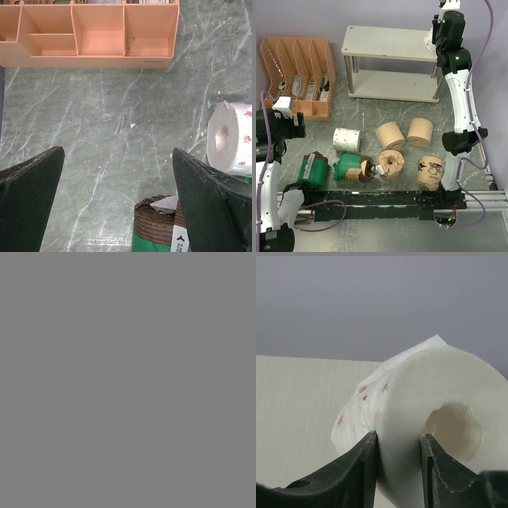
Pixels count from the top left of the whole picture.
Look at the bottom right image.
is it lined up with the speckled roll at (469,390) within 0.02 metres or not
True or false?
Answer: False
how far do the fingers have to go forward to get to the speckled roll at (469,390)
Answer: 26 millimetres
